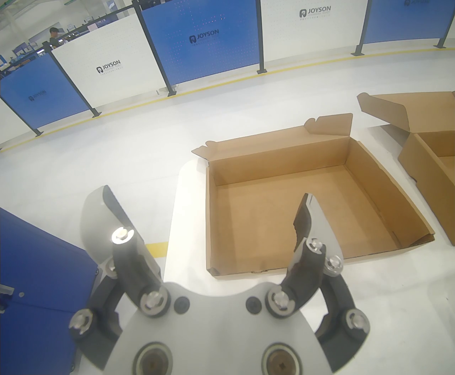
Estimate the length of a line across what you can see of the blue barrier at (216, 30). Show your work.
Actual size ≈ 143.9 cm
Endpoints: (155, 46), (257, 21)
Size in the image = √((257 − 155)² + (46 − 21)²) = 105 px
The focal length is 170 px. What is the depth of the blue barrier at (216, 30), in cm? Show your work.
Distance from the camera = focal length × actual size / size in the image = 170 × 143.9 / 105 = 233.0 cm
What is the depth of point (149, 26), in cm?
211.1
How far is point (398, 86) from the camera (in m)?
1.740
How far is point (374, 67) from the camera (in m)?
2.107
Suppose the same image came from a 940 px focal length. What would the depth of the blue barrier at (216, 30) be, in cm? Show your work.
Distance from the camera = focal length × actual size / size in the image = 940 × 143.9 / 105 = 1288.2 cm
